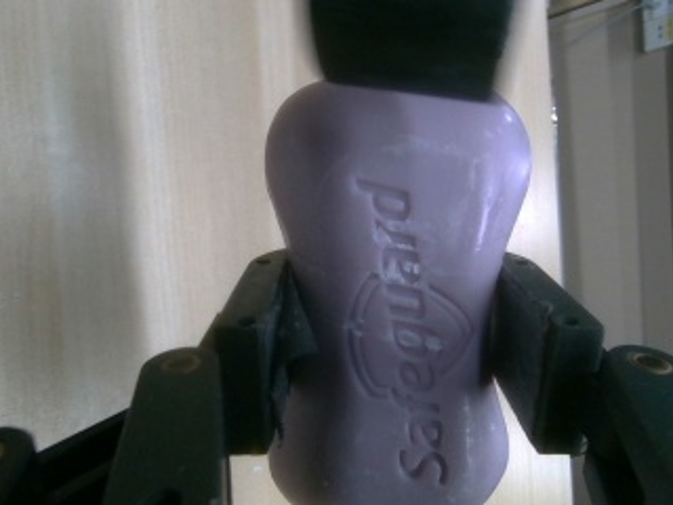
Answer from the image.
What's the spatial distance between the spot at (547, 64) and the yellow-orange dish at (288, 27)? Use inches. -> I can't find the yellow-orange dish in this picture.
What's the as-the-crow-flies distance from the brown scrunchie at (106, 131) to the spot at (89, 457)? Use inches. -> I can't find the brown scrunchie in this picture.
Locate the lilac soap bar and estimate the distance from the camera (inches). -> (396, 316), 2.8 inches
